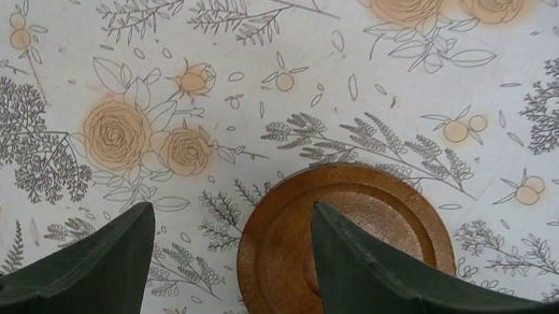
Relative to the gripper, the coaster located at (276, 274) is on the right.
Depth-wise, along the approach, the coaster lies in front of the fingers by 15 mm.
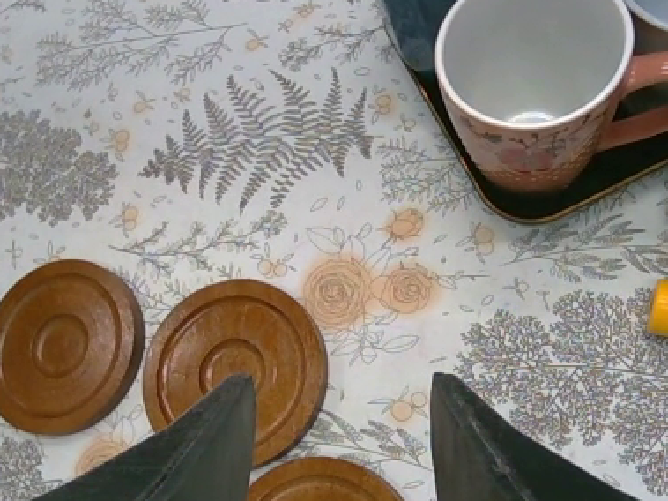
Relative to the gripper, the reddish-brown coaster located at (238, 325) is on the left.
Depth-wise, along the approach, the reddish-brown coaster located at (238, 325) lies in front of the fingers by 163 mm.
